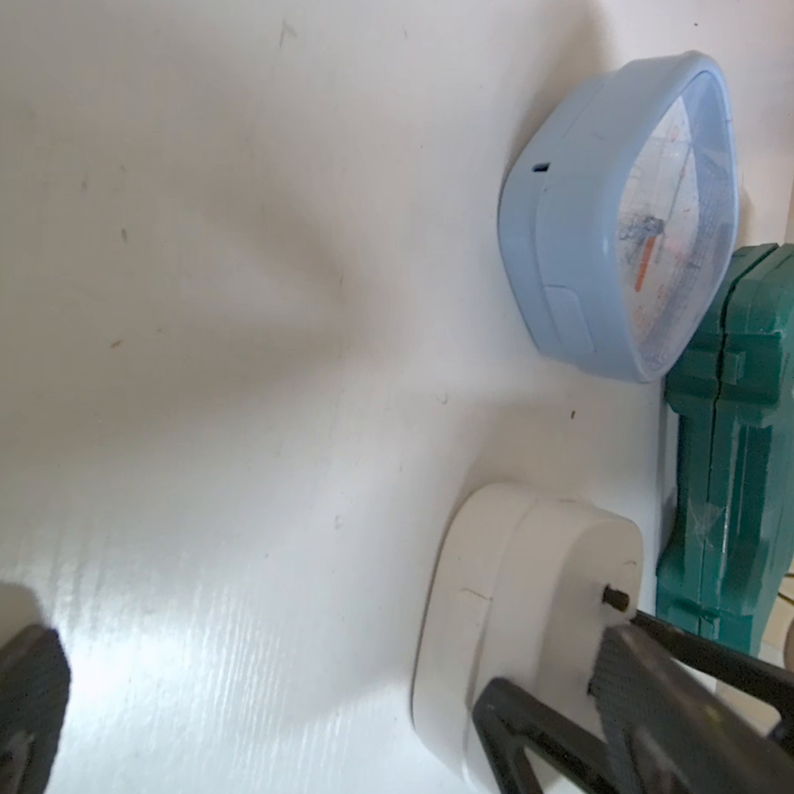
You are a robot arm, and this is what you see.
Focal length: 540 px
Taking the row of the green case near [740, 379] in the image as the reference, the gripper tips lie below it.
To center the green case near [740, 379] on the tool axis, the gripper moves 23.0 cm to the right and 6.4 cm down.
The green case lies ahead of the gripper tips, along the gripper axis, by 20.1 cm.
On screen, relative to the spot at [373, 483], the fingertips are lower.
